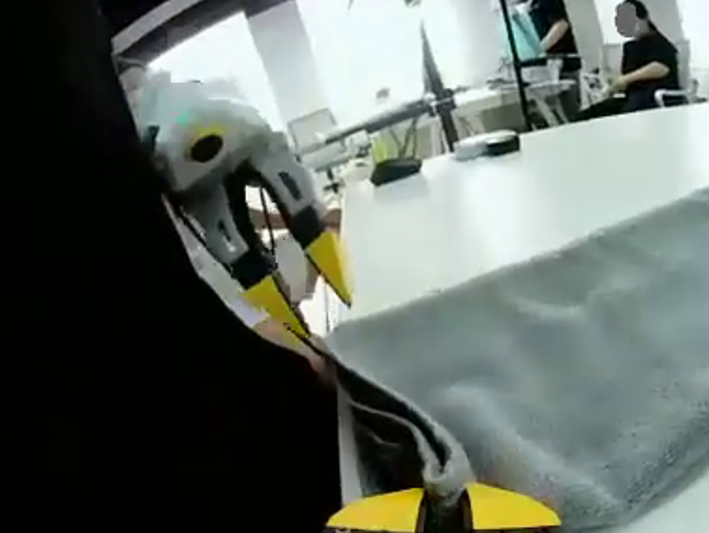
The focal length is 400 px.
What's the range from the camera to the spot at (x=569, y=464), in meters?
0.123
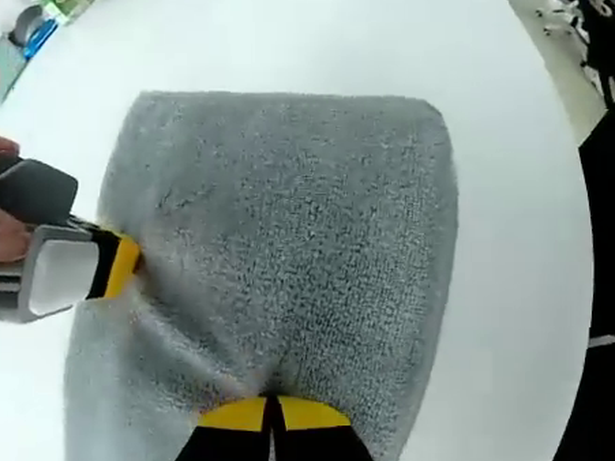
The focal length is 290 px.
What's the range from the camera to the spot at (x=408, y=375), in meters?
0.103
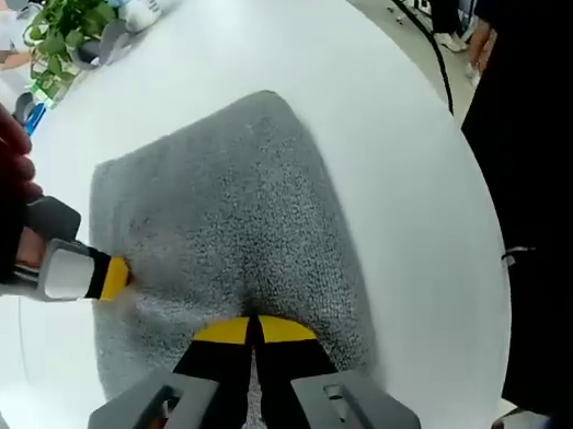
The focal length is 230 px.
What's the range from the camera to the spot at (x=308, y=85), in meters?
0.177
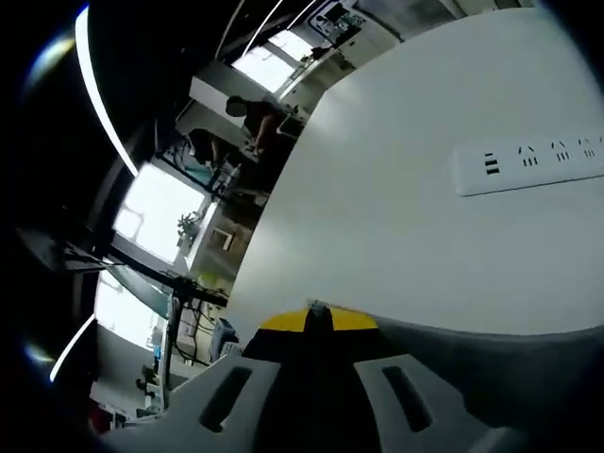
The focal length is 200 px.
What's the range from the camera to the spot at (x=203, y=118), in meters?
3.491
